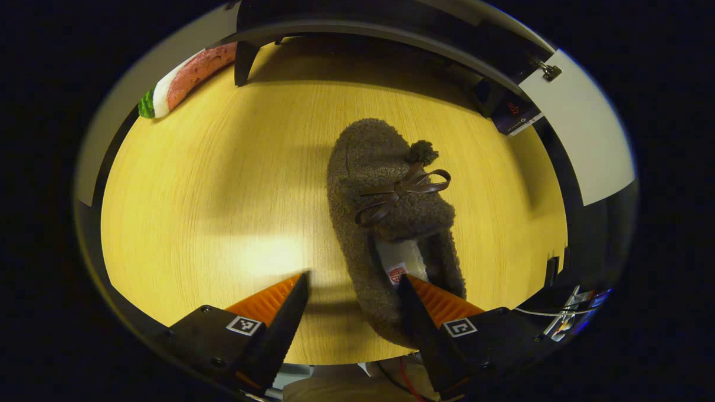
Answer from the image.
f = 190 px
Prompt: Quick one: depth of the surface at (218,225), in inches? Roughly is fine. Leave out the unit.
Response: 6

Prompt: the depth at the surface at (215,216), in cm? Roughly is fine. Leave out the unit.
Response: 15

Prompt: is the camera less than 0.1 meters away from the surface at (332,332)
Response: No.

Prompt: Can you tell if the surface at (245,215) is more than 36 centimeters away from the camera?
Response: No.

